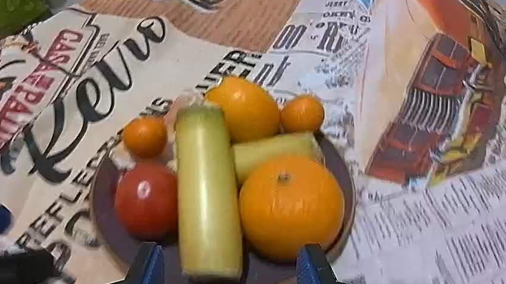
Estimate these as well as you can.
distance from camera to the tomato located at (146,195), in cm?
About 22.9 centimeters.
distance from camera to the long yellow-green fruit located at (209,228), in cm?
About 20.8 centimeters.
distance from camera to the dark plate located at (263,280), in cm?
About 21.9 centimeters.
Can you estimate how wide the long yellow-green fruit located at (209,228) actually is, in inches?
About 1.4 inches.
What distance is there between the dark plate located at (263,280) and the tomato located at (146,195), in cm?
About 8.9 centimeters.
